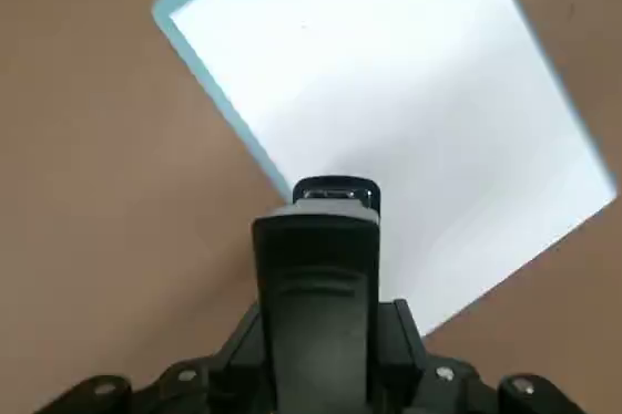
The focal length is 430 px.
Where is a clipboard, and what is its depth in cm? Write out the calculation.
Pixel: (518, 175)
Edges: (271, 181), (519, 7)
Apparent size = √((519 − 271)² + (181 − 7)²) = 303 px
Actual size ≈ 22.1 cm
Depth = focal length × actual size ÷ apparent size = 430 × 22.1 ÷ 303 = 31.4 cm
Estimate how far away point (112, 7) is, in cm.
27.7
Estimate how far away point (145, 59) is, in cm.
28.4
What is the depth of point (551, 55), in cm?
32.4
